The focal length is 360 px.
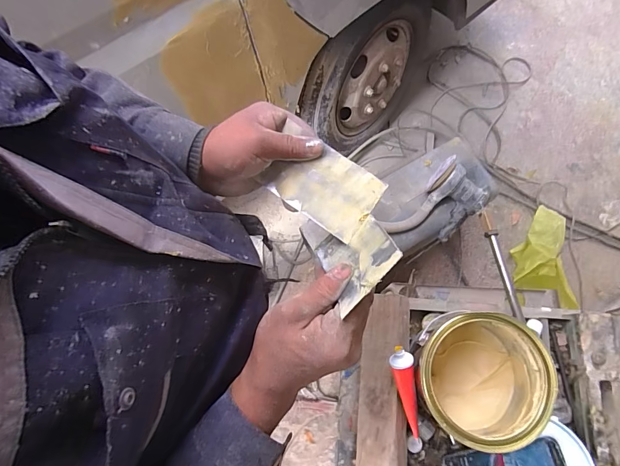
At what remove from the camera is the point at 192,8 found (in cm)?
65.9

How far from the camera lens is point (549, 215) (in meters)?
1.450

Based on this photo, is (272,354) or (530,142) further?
(530,142)

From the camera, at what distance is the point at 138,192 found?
283 millimetres

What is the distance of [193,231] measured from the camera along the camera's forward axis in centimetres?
31.6

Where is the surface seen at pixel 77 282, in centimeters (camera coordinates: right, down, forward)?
(-13.9, 3.0, 22.6)

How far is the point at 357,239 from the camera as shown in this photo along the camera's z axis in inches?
14.17

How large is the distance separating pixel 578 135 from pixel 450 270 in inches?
36.30

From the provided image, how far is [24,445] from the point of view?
18.6cm

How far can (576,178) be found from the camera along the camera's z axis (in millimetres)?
1571

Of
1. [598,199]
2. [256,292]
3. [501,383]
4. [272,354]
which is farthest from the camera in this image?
[598,199]

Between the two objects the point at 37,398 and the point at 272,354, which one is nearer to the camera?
the point at 37,398

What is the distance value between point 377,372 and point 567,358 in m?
0.319

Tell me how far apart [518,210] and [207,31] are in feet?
4.621

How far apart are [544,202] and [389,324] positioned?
4.423 feet

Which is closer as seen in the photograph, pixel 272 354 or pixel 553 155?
pixel 272 354

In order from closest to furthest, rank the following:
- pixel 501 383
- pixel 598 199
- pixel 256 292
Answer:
1. pixel 256 292
2. pixel 501 383
3. pixel 598 199

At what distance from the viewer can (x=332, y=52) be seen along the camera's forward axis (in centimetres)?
105.0

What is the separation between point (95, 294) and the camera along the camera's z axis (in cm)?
23.1

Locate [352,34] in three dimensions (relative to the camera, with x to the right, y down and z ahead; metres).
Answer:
(0.126, -0.573, 1.033)

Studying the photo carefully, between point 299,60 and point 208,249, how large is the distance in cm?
75.0

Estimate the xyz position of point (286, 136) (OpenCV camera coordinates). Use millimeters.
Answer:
(-23, -98, 371)

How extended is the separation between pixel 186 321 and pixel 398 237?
92.6cm
